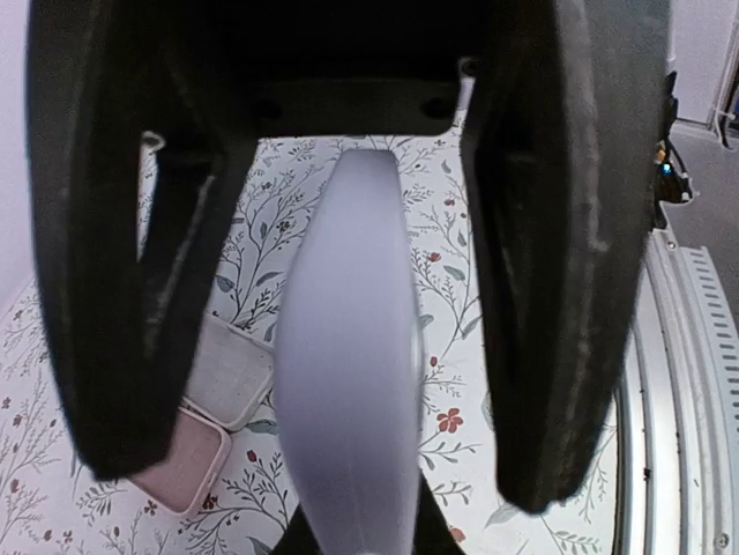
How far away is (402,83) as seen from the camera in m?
0.081

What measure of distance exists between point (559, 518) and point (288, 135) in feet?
0.825

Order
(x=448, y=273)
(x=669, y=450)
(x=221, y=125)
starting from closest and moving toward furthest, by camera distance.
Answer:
(x=221, y=125) < (x=669, y=450) < (x=448, y=273)

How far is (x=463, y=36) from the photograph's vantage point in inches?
2.91

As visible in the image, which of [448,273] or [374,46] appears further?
[448,273]

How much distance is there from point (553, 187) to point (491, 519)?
236mm

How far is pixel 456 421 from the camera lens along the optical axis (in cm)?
24.8

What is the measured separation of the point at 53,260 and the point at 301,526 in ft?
0.195

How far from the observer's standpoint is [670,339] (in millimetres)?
254

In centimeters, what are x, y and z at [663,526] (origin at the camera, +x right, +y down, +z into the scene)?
(19.1, 16.3, 16.5)

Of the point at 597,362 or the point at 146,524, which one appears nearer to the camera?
the point at 597,362

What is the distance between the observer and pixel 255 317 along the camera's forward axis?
33.4 centimetres

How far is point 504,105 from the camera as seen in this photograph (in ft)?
0.189

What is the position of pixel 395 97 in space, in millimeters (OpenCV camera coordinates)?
(7, -40, 84)

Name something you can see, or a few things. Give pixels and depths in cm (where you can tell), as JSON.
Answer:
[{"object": "pink phone case", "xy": [174, 464]}, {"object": "beige case", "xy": [232, 370], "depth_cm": 29.8}, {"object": "pale lavender phone", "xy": [348, 348]}]

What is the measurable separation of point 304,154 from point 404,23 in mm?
464

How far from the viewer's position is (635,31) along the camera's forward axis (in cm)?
2.9

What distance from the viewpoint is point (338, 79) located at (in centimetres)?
8.0
